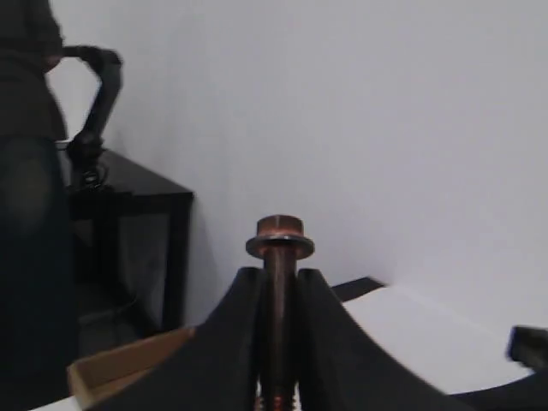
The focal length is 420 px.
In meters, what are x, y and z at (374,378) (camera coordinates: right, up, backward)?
(0.016, -0.030, -0.068)

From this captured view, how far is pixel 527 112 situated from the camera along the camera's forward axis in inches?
26.18

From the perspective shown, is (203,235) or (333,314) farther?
(203,235)

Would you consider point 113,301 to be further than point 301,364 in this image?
Yes

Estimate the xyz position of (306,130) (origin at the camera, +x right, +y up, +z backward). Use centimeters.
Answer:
(7.8, 13.8, -102.5)

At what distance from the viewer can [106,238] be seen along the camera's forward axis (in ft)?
6.94

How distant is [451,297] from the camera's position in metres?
0.79

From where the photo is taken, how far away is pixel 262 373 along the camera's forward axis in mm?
109

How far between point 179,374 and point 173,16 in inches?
61.19

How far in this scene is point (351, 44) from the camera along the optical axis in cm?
90.0

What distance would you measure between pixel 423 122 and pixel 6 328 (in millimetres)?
1039

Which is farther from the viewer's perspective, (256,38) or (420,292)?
(256,38)

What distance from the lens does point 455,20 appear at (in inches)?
28.85

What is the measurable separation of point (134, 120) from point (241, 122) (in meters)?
0.78

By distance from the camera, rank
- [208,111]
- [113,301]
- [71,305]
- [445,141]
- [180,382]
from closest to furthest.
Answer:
[180,382]
[445,141]
[71,305]
[208,111]
[113,301]

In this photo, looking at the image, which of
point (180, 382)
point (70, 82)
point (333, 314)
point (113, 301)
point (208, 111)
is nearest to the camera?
point (180, 382)

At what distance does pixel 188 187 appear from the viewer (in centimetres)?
149.8

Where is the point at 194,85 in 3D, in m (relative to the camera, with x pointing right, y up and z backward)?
(-0.264, 0.338, -1.401)

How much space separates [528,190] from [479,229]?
0.10m

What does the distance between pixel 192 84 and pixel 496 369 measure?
1159 millimetres

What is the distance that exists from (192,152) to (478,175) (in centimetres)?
97.2

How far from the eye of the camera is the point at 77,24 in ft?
7.26

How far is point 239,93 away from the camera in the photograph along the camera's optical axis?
1217 mm
